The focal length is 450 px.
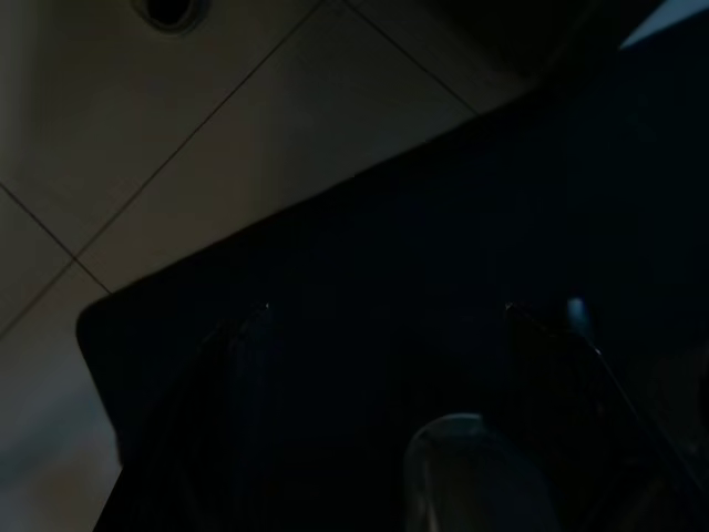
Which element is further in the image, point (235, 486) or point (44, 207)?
point (44, 207)

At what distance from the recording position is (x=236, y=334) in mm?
91

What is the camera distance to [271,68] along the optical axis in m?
0.694

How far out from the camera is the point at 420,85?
2.238ft

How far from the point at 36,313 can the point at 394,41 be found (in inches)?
27.44

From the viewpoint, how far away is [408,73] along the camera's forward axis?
26.94 inches

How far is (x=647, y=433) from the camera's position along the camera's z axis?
0.066m

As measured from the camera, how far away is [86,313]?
673 millimetres

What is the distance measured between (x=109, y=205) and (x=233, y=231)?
0.680 ft

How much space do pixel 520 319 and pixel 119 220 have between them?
719 millimetres

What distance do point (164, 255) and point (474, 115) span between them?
516mm

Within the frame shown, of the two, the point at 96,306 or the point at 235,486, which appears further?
the point at 96,306

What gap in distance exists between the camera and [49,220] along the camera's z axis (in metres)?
0.691

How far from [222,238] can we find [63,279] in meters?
0.260

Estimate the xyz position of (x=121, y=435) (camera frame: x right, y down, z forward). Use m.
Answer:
(-0.353, 0.242, 0.647)

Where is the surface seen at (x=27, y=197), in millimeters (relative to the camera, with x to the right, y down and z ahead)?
(-533, -115, 698)

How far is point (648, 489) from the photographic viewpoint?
0.205ft

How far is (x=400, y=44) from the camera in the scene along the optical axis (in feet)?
2.257

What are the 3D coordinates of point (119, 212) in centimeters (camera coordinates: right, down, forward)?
(-37.7, -8.9, 68.6)

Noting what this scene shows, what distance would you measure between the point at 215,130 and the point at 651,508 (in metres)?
0.728
